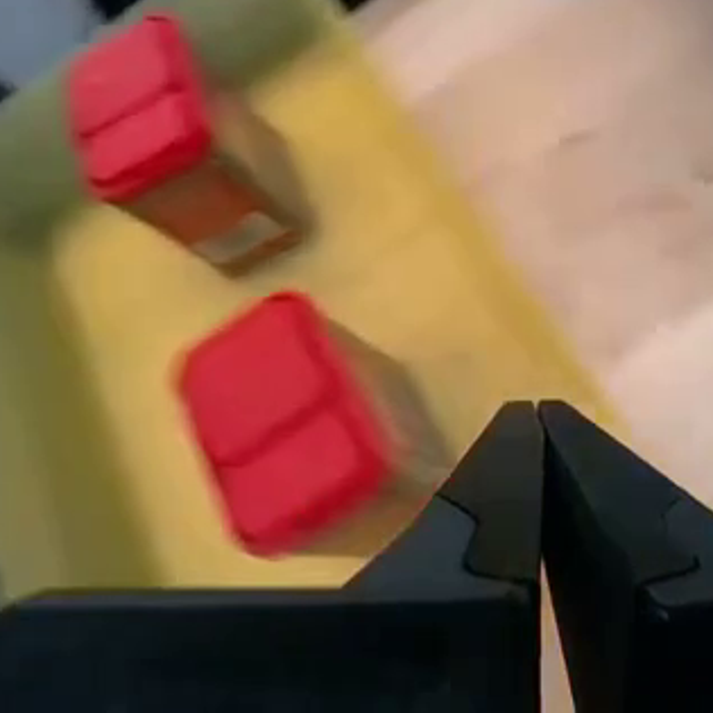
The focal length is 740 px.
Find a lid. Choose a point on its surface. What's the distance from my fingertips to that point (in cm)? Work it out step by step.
Where the fingertips would meet: at (523, 440), depth ≈ 11.0 cm
Lid: at (281, 417), depth ≈ 19.1 cm
Ahead = object depth - fingertip depth = 19.1 - 11.0 = 8.1 cm
Right of the fingertips ≈ -5.5 cm
Down from the fingertips ≈ 0.8 cm
Distance = √(ahead² + right² + down²) = √(8.1² + (-5.5)² + 0.8²) = 9.8 cm
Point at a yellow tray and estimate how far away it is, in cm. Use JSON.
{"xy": [71, 302], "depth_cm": 32.5}
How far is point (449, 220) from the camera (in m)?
0.29
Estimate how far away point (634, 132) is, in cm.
28.1
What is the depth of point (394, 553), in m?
0.06
